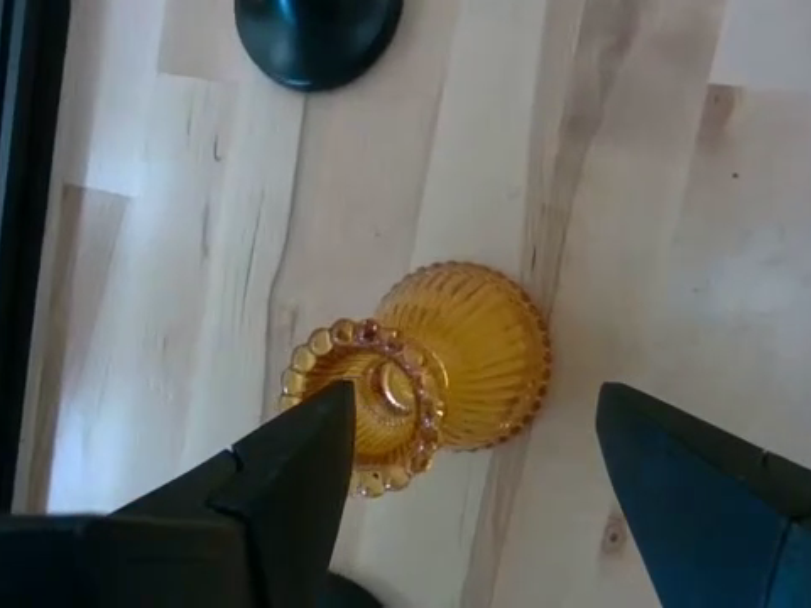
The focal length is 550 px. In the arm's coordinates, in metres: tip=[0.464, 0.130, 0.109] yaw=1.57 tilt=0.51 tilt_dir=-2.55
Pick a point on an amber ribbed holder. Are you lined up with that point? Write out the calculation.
Amber ribbed holder: at (463, 404)
Where the gripper would land: (528, 381)
Offset right in the image ≈ -0.017 m
Offset up in the image ≈ -0.006 m
Image right, in the arm's axes = (cos(yaw), sin(yaw)) = (cos(1.57), sin(1.57)) = (0.001, 1.000)
Image up, in the arm's axes = (-sin(yaw), cos(yaw)) = (-1.000, 0.001)
Move = offset right · image right + offset up · image up = -0.017 · (0.001, 1.000) + (-0.006) · (-1.000, 0.001) = (0.006, -0.017) m
Target = tip + move = (0.464, 0.130) + (0.006, -0.017) = (0.470, 0.113) m
Length of the move = √(0.006² + (-0.017)²) = 0.018 m
Lined up (within 0.02 m)? 0.018 < 0.02, so yes
